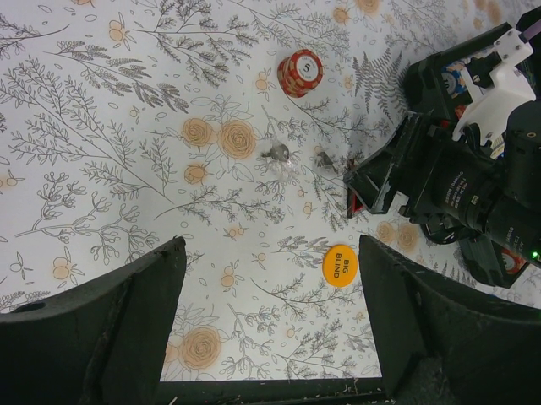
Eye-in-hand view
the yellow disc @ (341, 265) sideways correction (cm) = right: 7.8
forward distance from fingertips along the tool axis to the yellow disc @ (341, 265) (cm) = 11.1
